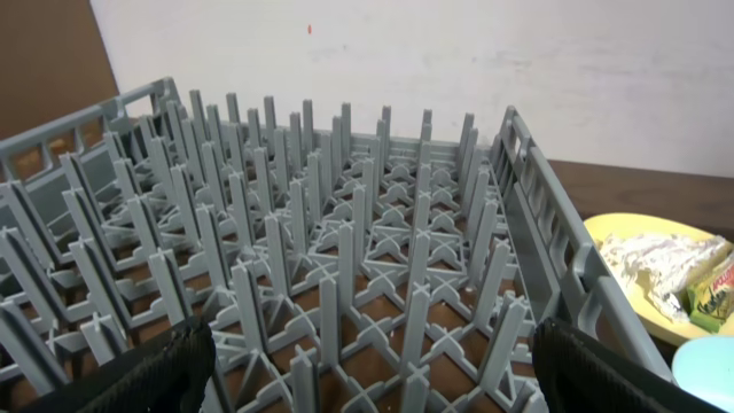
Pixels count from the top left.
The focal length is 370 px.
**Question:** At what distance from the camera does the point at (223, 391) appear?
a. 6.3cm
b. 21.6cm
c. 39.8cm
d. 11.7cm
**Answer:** b

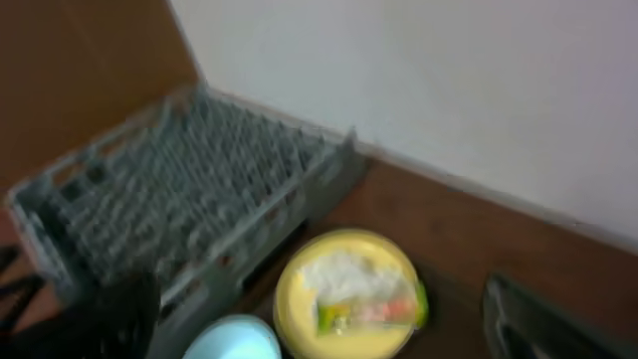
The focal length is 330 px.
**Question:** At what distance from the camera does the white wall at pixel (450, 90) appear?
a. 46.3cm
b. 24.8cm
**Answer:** a

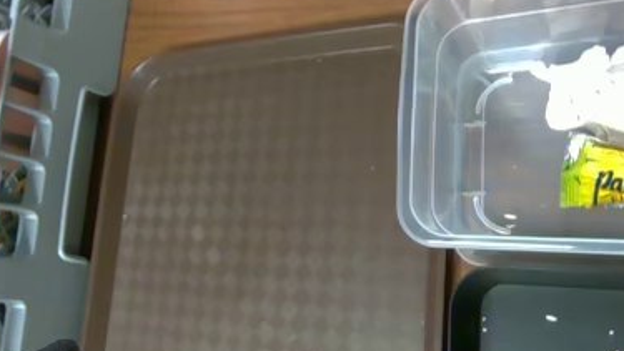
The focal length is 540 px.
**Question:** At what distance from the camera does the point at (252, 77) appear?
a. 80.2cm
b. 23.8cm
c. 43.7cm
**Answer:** c

